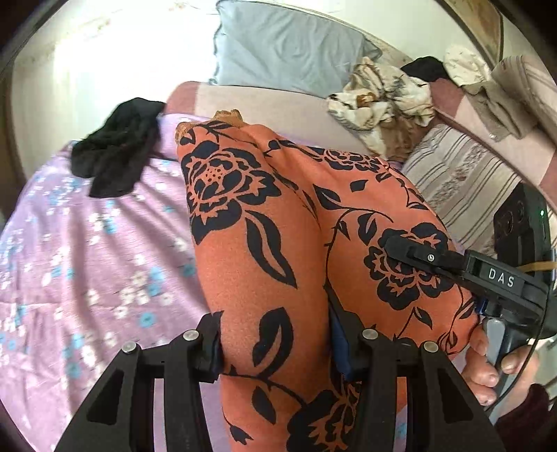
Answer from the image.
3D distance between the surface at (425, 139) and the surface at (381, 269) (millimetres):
804
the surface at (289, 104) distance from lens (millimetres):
545
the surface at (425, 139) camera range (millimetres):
615
